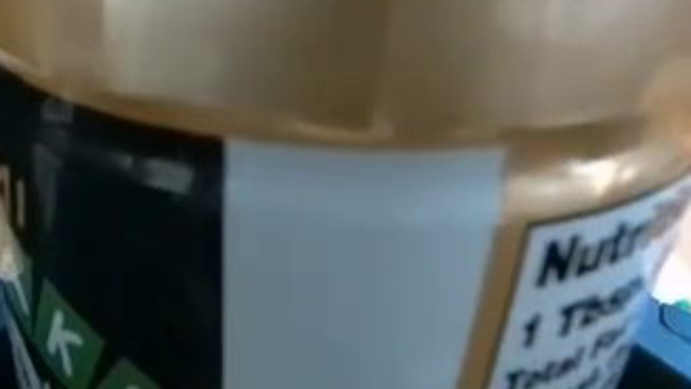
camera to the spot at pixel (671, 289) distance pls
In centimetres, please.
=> 28.8 cm from the camera.
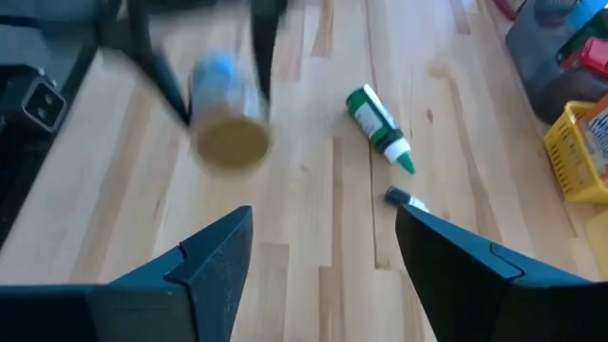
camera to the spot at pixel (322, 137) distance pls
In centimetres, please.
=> 37.4 cm from the camera.
